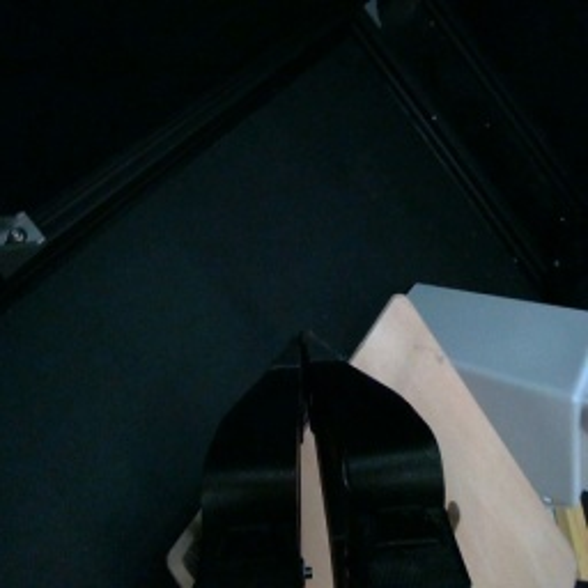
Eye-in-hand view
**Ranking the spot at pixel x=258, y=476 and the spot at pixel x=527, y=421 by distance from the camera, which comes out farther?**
the spot at pixel x=527, y=421

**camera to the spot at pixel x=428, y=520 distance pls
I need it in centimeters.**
~7.1 centimeters

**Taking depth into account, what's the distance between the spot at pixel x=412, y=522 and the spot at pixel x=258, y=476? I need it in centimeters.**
~3.1 centimeters

